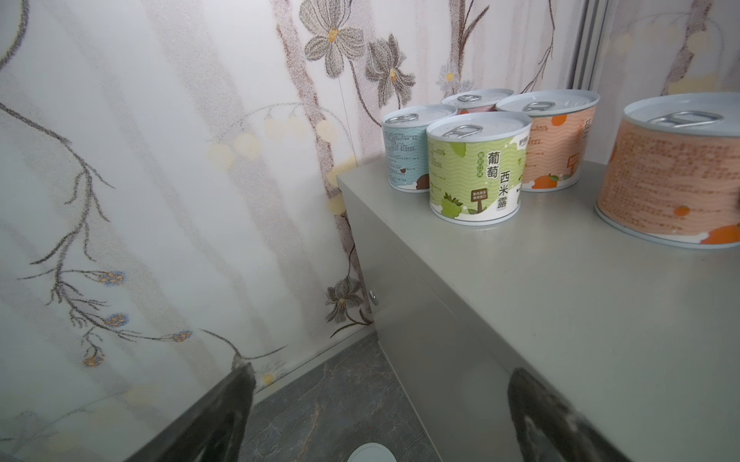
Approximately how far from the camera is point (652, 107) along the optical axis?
16.2cm

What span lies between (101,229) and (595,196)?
527 mm

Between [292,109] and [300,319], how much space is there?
1.182 ft

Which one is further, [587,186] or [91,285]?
[91,285]

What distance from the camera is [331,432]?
41.7 cm

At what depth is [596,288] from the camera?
0.135 metres

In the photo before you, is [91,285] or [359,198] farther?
[91,285]

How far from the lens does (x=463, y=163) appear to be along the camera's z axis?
0.586 ft

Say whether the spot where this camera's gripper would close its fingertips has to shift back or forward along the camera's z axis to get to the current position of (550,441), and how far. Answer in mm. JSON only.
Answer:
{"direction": "back", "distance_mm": 24}

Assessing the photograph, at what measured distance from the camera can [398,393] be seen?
449 millimetres

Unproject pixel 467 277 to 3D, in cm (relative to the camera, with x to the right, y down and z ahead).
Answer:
(5.4, 2.8, 15.7)

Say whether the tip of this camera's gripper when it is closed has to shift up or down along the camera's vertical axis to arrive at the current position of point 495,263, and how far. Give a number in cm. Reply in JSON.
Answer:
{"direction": "up", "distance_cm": 3.0}

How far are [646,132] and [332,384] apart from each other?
522 millimetres

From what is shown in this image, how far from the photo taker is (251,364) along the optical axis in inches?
19.31

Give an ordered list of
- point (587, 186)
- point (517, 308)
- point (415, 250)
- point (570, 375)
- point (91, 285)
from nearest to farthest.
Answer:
point (570, 375)
point (517, 308)
point (415, 250)
point (587, 186)
point (91, 285)

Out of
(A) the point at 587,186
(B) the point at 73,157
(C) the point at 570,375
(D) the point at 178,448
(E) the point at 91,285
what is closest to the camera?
(D) the point at 178,448

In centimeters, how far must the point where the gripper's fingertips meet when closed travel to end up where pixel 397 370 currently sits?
39.1

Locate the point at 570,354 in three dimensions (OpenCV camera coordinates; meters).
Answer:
(0.083, 0.051, 0.111)

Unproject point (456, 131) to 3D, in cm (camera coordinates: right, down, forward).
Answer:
(5.9, -6.8, 19.4)

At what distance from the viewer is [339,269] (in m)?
0.518

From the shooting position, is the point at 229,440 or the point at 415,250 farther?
the point at 415,250

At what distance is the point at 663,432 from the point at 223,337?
524mm

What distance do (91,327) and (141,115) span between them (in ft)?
0.903

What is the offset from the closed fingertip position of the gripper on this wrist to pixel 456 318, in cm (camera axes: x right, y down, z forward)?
(4.9, 0.2, 6.7)

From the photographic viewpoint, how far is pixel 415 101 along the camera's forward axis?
1.545 feet

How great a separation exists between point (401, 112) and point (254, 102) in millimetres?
213

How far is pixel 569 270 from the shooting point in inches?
5.81
